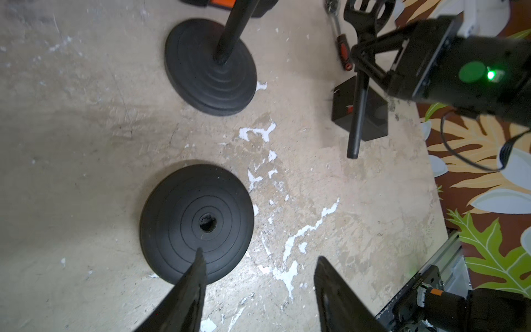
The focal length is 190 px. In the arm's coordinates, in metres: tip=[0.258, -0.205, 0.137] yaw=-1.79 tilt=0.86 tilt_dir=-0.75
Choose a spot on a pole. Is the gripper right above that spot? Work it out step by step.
Pole: at (357, 114)
Where the gripper would land: (209, 241)
Gap right in the picture: about 0.180 m
Gap up in the picture: about 0.149 m
Picture right, in the arm's axes = (cos(yaw), sin(yaw)) = (cos(-1.79), sin(-1.79)) = (-0.217, -0.976)
Picture up, in the arm's axes = (-sin(yaw), cos(yaw)) = (0.976, -0.217)
Move = gap right * picture right + gap up * picture up = 0.180 * (-0.217, -0.976) + 0.149 * (0.976, -0.217) = (0.106, -0.208) m
Target = tip + move = (0.258, -0.205) + (0.106, -0.208) = (0.364, -0.413) m
Distance to move = sqrt(0.106^2 + (-0.208)^2) = 0.233 m
Lined up (within 0.02 m)? 0.233 >= 0.02, so no
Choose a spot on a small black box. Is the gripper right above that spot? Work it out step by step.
Small black box: at (376, 114)
Where the gripper would land: (209, 241)
Gap right in the picture: about 0.270 m
Gap up in the picture: about 0.181 m
Picture right, in the arm's axes = (cos(yaw), sin(yaw)) = (cos(-1.79), sin(-1.79)) = (-0.217, -0.976)
Picture up, in the arm's axes = (-sin(yaw), cos(yaw)) = (0.976, -0.217)
Move = gap right * picture right + gap up * picture up = 0.270 * (-0.217, -0.976) + 0.181 * (0.976, -0.217) = (0.118, -0.303) m
Target = tip + move = (0.258, -0.205) + (0.118, -0.303) = (0.376, -0.508) m
Distance to move = sqrt(0.118^2 + (-0.303)^2) = 0.325 m
Lined up (within 0.02 m)? 0.325 >= 0.02, so no
